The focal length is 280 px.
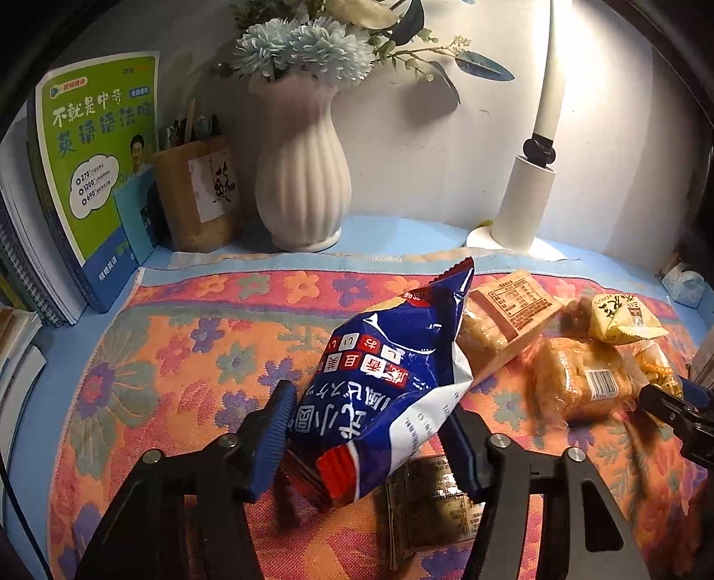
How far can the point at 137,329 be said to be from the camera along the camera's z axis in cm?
16.2

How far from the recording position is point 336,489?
0.065 metres

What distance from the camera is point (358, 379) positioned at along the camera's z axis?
8.6cm

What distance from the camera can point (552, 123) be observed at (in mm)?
164

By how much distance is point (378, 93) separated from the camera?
22.0cm

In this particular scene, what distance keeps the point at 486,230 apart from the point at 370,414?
0.284 m

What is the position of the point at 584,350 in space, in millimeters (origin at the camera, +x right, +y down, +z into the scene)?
(145, 23, 131)

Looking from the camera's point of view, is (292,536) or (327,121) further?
(327,121)

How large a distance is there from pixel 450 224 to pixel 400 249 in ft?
0.350

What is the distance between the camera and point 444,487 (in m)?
0.098

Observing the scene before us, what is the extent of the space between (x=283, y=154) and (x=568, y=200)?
1.224ft

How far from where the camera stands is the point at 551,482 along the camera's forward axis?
0.184 ft

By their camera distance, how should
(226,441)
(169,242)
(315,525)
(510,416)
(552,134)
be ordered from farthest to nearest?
(169,242), (552,134), (510,416), (315,525), (226,441)

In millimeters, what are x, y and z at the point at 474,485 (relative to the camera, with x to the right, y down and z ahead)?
(32, 48, 62)

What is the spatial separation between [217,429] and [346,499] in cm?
9.0

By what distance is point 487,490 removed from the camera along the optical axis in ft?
0.195

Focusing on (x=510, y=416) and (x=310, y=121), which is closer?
(x=510, y=416)
